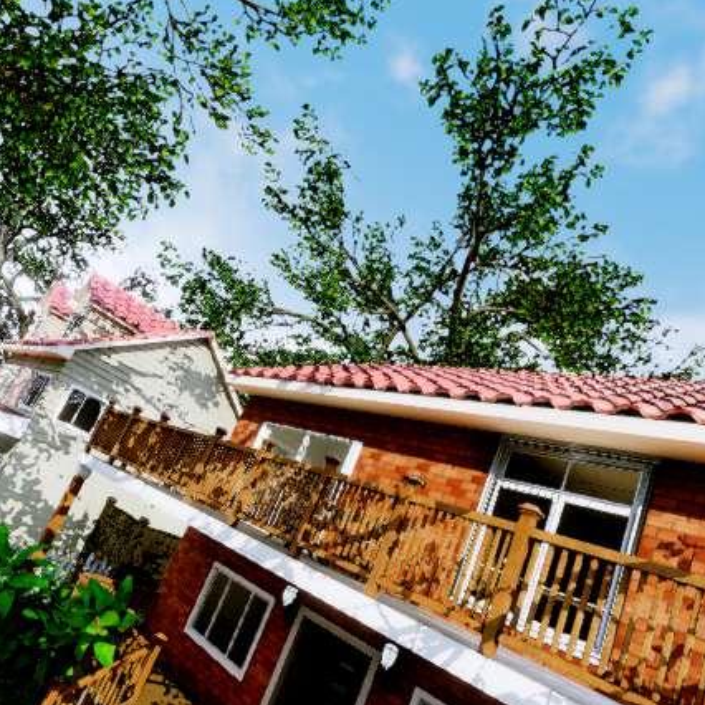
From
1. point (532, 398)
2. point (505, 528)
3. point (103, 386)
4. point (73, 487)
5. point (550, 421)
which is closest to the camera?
point (505, 528)

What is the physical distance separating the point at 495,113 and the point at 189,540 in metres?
12.6

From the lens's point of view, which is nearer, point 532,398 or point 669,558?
point 669,558

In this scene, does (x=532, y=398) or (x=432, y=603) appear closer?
(x=432, y=603)

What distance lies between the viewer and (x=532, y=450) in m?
7.46

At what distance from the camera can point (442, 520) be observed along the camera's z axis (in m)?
4.35

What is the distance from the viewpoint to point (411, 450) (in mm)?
8655

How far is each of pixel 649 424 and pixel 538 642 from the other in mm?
3499

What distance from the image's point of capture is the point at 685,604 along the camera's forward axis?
551 cm

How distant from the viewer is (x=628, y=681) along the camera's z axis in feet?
17.8

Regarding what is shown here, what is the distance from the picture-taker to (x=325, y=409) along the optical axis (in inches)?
413

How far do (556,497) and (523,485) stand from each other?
1.52 ft

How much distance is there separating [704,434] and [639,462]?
37.7 inches

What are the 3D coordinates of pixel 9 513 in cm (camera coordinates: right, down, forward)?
(-1084, 511, 1551)

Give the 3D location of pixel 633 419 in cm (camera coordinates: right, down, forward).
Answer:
(314, 79, 622)

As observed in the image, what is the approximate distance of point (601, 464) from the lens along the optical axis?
268 inches

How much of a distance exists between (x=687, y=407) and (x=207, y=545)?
8.70 metres

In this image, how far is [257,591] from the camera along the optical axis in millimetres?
9001

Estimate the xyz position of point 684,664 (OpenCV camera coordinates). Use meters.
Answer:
(1.85, 1.76, 2.99)

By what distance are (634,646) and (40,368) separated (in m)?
19.3

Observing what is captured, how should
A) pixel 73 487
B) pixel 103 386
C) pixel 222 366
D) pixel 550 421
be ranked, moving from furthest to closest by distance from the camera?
pixel 222 366 → pixel 103 386 → pixel 73 487 → pixel 550 421

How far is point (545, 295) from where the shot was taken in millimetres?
20383

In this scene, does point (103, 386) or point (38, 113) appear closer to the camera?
point (38, 113)
